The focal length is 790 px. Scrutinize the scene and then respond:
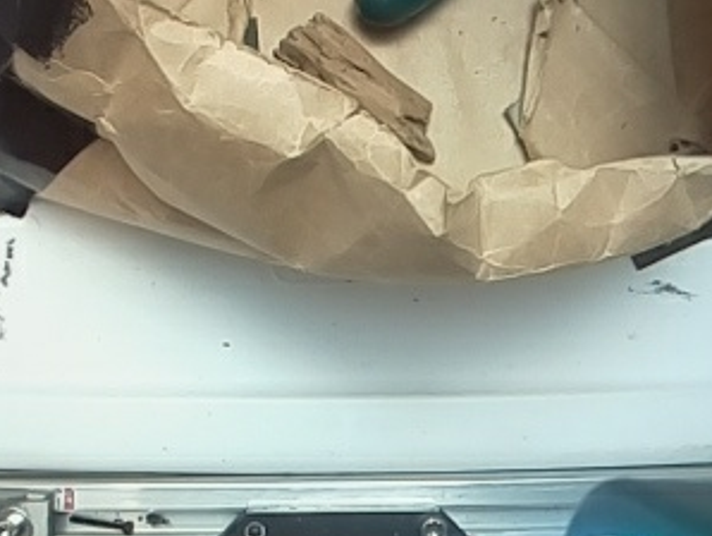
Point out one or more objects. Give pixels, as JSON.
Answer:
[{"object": "wood chip", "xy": [361, 84]}]

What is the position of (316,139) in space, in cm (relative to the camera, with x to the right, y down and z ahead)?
(-0.9, -2.9, 18.2)

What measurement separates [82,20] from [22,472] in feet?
0.60

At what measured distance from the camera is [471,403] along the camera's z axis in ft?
0.97

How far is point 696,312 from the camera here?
0.31 m

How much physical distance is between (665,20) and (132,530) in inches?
10.81

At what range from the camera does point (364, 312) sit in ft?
0.97

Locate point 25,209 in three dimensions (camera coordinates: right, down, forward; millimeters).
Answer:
(-123, -22, 282)

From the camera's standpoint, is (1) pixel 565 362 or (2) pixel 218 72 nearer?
(2) pixel 218 72

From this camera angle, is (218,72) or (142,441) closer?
(218,72)

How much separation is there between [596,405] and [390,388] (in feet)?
0.25

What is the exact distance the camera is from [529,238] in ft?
0.65

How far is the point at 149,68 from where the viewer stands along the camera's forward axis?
0.593 ft

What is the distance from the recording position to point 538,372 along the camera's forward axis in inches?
11.88

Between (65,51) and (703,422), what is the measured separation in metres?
0.26

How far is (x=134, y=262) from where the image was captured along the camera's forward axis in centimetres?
28.6

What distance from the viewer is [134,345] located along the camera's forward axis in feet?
0.93
